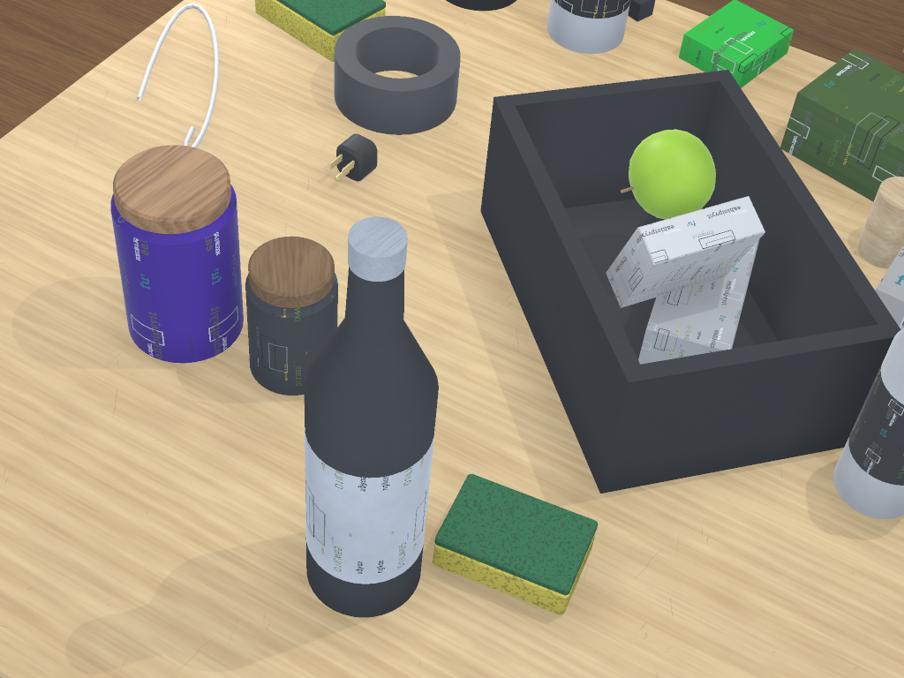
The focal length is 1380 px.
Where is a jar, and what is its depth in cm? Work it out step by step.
Location: (178, 252)
Opposite edges: (168, 146), (186, 362)
Size in the image = √((186 - 168)² + (362 - 146)²) = 217 px
True size ≈ 16.0 cm
Distance from the camera = focal length × true size / size in the image = 1380 × 16.0 / 217 = 101.8 cm
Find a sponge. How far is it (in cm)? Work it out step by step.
Location: (515, 543)
Opposite edges: (446, 516), (582, 569)
Size in the image = √((582 - 446)² + (569 - 516)²) = 146 px
True size ≈ 9.5 cm
Distance from the camera = focal length × true size / size in the image = 1380 × 9.5 / 146 = 89.8 cm
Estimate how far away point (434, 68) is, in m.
1.213
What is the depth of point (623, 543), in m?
0.943
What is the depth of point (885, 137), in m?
1.165
